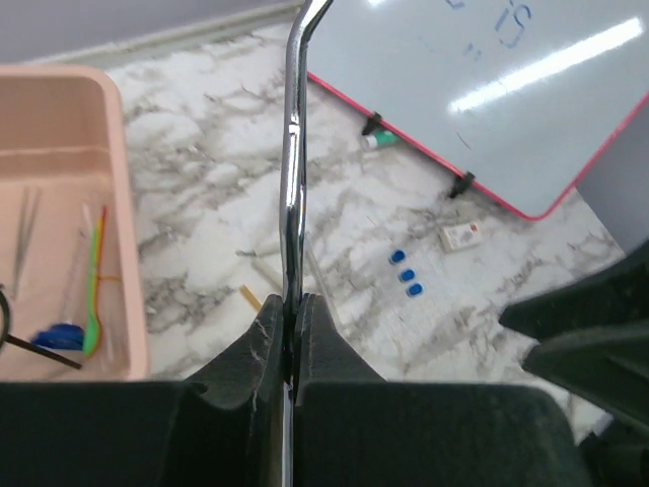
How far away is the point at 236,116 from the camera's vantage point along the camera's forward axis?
1.893 ft

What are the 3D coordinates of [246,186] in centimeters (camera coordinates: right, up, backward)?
(-9.6, 7.1, -54.4)

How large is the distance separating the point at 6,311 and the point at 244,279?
235 mm

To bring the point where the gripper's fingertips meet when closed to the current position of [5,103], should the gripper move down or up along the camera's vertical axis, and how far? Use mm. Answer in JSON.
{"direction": "up", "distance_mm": 143}

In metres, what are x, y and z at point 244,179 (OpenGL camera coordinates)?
(-0.099, 0.080, -0.547)

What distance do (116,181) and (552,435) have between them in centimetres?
37.3

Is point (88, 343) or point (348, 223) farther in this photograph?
point (348, 223)

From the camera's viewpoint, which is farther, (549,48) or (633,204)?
(633,204)

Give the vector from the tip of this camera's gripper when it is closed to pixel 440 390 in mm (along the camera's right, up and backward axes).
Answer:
(18, 9, 115)

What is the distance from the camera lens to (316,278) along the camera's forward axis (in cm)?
52.6

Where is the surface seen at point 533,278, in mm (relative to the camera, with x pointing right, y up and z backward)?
(294, -49, -617)

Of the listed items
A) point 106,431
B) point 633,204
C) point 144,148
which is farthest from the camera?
point 633,204

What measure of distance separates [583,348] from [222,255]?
38.2 cm

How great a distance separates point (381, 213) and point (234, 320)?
0.238 meters

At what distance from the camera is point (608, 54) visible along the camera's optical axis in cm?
53.4

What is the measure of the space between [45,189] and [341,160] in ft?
1.158

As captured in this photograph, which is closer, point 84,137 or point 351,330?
point 84,137

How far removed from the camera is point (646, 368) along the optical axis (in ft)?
0.671

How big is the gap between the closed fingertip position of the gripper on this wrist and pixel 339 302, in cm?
37.8

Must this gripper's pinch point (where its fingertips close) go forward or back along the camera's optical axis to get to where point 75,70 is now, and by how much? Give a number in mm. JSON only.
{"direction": "forward", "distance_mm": 225}

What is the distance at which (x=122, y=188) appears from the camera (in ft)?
1.148

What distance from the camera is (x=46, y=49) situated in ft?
1.729

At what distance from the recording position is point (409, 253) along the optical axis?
57.4 centimetres

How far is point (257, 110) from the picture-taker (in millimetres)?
590

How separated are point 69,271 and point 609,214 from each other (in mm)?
763

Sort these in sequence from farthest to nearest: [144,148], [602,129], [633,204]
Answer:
[633,204] > [602,129] > [144,148]

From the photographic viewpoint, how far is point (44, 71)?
36.5cm
